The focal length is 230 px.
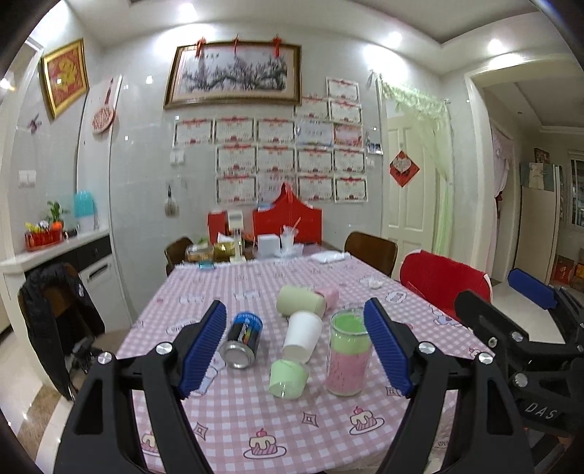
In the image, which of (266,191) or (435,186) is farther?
(435,186)

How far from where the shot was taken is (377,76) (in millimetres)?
1427

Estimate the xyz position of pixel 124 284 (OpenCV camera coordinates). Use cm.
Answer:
(-126.8, 30.5, 132.1)

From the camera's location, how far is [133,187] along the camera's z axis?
121.8 cm

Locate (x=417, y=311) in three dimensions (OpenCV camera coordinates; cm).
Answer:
(33.7, 18.5, 52.4)

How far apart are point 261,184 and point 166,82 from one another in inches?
42.64

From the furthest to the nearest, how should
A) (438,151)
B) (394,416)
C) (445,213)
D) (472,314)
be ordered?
(445,213)
(438,151)
(394,416)
(472,314)

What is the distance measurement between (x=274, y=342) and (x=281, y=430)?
220 millimetres

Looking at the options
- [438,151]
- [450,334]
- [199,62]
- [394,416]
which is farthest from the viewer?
[438,151]

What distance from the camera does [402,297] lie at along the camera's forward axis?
61.8 centimetres

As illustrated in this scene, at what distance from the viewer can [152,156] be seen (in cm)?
121.1

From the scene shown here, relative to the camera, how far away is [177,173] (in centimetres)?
128.4

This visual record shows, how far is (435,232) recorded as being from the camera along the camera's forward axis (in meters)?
2.096

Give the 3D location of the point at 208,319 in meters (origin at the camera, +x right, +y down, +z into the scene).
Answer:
(-0.039, 0.035, 0.094)

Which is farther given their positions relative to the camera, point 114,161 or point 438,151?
point 438,151

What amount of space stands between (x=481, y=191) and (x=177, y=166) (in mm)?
2556

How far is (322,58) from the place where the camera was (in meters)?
1.313

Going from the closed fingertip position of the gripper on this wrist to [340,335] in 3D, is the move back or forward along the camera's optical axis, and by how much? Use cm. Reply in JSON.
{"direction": "forward", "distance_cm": 14.2}

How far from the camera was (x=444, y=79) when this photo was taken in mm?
1569

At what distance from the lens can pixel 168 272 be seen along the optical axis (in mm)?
937

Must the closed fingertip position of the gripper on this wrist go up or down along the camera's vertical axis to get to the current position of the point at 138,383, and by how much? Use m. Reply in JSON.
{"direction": "down", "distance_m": 0.019}

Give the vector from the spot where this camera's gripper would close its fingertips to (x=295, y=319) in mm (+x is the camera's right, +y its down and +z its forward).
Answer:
(5, 115, 295)

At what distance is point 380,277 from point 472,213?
1765 millimetres

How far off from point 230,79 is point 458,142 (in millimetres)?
2199

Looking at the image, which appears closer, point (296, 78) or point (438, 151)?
point (296, 78)

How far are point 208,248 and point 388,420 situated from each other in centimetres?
103.3

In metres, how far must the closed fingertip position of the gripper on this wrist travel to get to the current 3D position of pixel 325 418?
0.252
